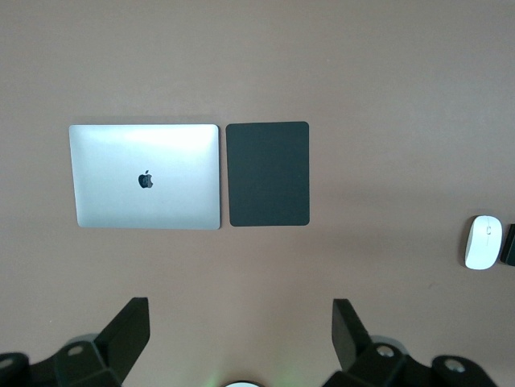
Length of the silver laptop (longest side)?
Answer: approx. 30.3 centimetres
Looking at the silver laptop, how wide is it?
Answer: approx. 20.8 centimetres
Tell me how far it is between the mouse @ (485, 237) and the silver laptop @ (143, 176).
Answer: approx. 69.4 centimetres
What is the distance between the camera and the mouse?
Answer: approx. 61.2 centimetres
